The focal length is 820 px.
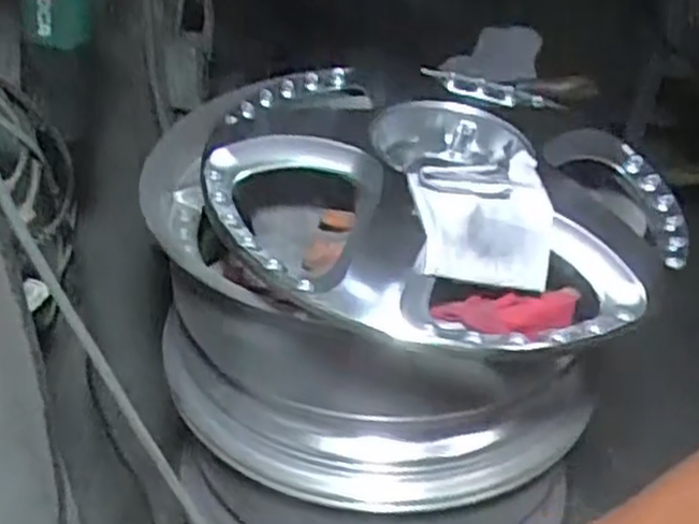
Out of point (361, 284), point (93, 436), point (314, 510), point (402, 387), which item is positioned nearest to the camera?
point (361, 284)

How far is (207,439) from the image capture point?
2.753 feet

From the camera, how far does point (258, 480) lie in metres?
0.796

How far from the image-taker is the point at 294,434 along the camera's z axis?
2.543ft

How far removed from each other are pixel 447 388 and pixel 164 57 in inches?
23.83

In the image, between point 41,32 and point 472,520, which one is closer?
point 41,32

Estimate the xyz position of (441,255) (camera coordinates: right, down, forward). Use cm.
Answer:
(7.4, -0.6, 66.2)

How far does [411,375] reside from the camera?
2.323 ft

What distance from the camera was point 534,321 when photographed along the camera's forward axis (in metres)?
0.678

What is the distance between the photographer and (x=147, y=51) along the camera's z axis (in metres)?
1.031

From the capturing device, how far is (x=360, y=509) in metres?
0.783

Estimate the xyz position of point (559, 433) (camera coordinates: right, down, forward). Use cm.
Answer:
(20.5, 16.7, 81.4)

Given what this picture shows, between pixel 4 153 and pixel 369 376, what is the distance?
14.32 inches

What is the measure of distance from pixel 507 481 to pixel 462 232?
0.298 metres

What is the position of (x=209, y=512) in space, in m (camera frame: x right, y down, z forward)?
(-0.159, 0.286, 0.931)

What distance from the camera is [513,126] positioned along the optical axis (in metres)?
0.759

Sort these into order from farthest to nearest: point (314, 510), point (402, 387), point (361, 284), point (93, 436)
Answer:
point (93, 436), point (314, 510), point (402, 387), point (361, 284)

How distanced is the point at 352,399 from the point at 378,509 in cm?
12.8

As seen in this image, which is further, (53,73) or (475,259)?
(53,73)

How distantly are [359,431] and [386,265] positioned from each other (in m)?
0.178

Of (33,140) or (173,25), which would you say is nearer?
(33,140)

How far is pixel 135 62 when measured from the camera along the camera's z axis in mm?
1012

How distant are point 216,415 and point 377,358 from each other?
0.221m
